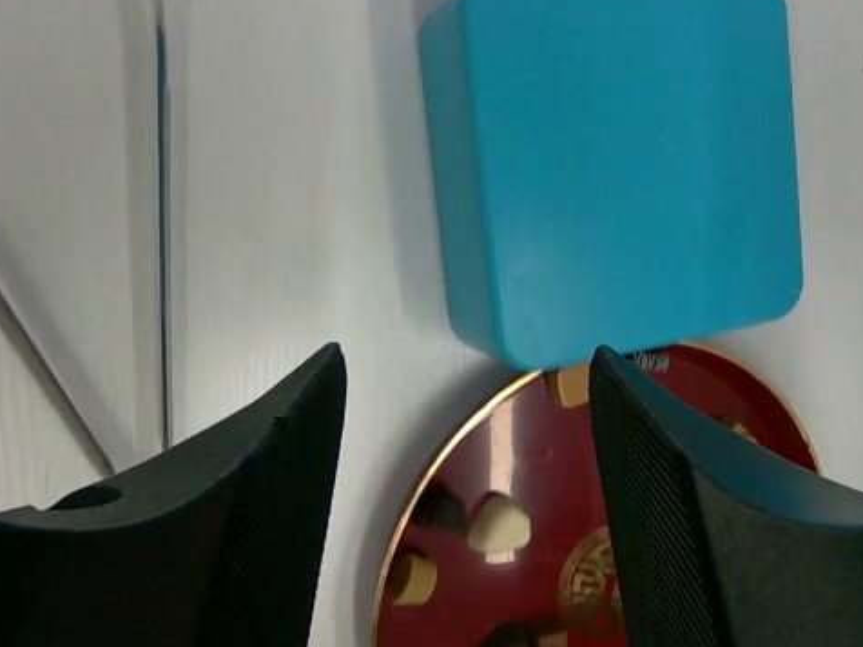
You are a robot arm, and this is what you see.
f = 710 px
| the red plate at column 523, row 448 distance from fingertips | 10 inches |
| distance from fingertips to the teal box at column 611, row 118 | 9 inches |
